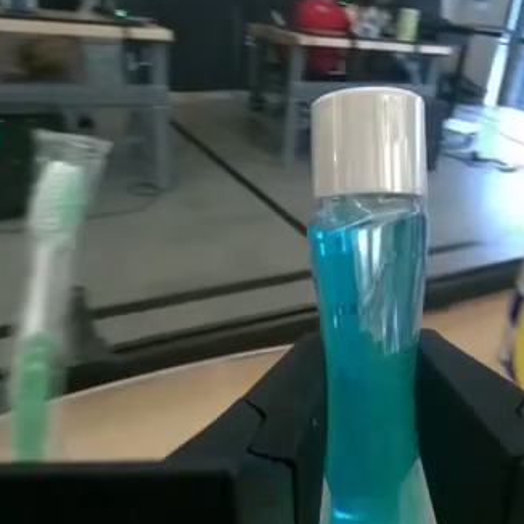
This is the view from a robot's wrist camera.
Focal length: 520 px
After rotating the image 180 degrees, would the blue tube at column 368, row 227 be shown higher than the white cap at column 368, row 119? Yes.
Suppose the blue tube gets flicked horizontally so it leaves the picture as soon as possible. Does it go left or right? Right.
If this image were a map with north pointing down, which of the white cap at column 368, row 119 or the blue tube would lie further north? The blue tube.
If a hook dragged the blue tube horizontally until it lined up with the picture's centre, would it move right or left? Left.
